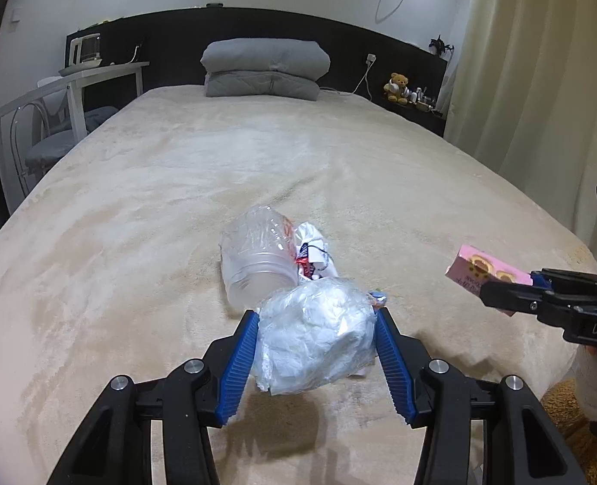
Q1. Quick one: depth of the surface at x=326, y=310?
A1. roughly 10.3 centimetres

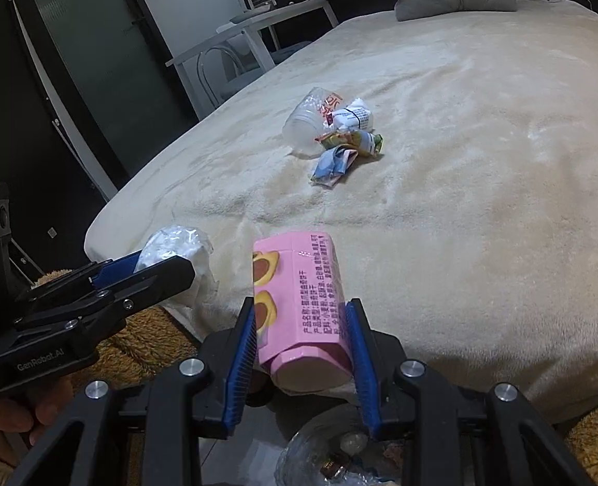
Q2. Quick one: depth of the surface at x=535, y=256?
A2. roughly 19.2 centimetres

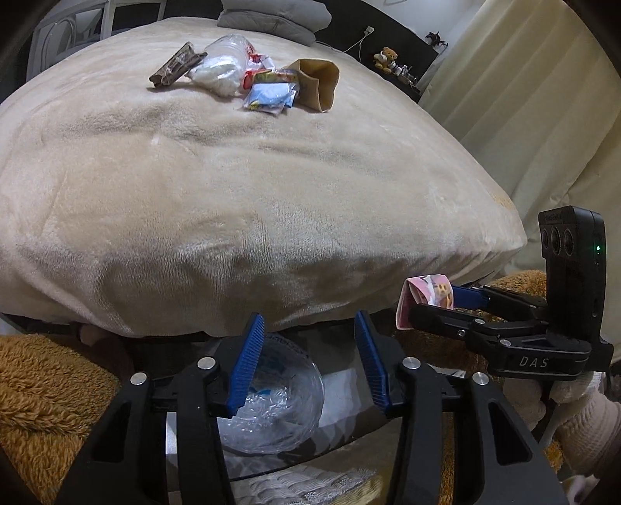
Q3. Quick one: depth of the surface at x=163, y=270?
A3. roughly 14.3 centimetres

